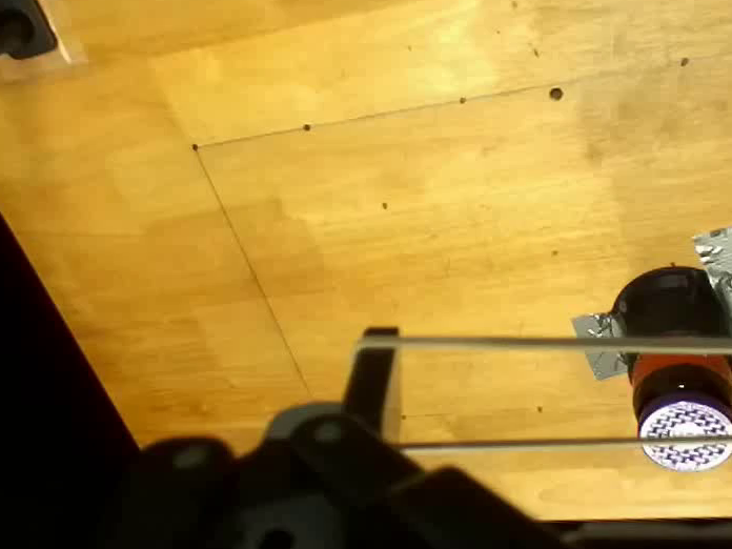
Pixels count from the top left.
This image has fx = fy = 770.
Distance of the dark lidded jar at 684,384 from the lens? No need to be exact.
49 cm.
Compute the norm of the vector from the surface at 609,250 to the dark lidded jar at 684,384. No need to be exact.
14 cm.
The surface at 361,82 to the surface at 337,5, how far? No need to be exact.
6 cm.
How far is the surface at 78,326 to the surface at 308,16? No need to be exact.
43 cm.
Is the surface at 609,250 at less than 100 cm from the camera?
Yes.
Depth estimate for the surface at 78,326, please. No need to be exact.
82 cm.
